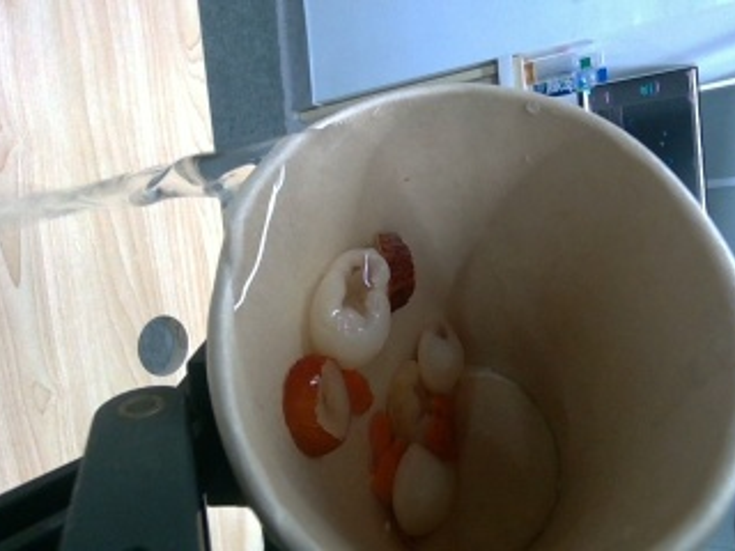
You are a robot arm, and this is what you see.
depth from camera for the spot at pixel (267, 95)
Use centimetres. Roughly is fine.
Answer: 153 centimetres
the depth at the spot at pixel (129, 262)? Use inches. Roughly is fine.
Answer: 16 inches
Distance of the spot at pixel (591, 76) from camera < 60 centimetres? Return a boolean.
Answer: false
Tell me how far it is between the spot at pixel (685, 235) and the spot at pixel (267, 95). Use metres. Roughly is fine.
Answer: 1.59 metres
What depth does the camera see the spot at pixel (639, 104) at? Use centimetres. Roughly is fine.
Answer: 152 centimetres
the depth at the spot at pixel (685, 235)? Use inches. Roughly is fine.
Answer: 3 inches
